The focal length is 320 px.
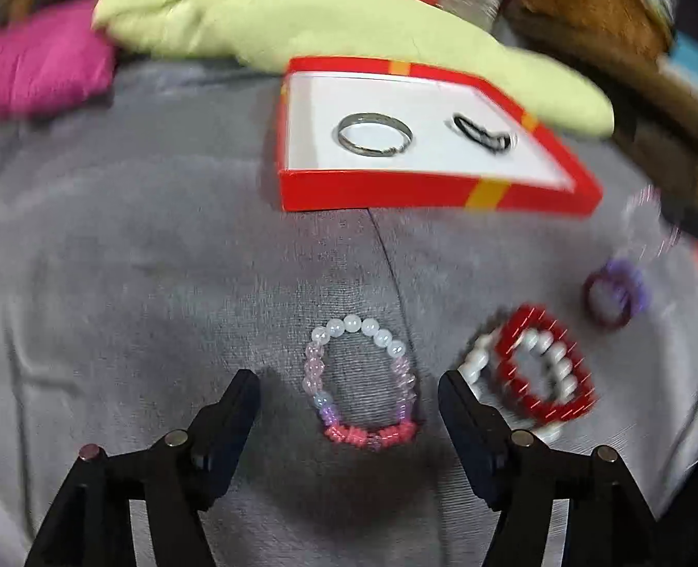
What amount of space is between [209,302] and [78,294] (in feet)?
0.271

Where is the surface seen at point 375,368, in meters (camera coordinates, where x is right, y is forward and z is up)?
(0.011, 0.127, -0.035)

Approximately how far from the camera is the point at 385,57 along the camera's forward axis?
1.077 feet

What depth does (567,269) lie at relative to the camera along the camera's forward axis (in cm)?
17.7

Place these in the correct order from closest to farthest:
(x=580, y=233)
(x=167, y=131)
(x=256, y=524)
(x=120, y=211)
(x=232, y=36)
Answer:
1. (x=256, y=524)
2. (x=120, y=211)
3. (x=580, y=233)
4. (x=167, y=131)
5. (x=232, y=36)

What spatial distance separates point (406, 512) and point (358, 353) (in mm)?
69

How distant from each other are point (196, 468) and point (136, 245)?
13.7 centimetres

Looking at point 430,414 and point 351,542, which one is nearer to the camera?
point 351,542

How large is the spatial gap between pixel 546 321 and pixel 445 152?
16.2cm

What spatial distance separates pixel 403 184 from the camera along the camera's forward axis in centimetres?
18.0

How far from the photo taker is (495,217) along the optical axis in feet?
0.651

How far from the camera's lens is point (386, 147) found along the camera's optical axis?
232mm

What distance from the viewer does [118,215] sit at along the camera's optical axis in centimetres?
16.3

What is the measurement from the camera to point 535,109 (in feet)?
1.225

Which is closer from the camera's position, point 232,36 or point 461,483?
point 461,483

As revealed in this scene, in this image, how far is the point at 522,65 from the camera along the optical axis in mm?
343

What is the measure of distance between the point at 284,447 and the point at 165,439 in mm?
48

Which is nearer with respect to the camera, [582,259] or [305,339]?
[305,339]

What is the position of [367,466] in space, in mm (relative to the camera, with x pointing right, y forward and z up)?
(7, 103, -67)

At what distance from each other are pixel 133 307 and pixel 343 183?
0.425 ft

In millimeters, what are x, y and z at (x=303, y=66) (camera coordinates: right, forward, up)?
(-54, 323, 267)

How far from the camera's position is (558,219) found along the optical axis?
212 millimetres

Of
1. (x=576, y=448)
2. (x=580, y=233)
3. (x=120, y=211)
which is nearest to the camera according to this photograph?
(x=576, y=448)
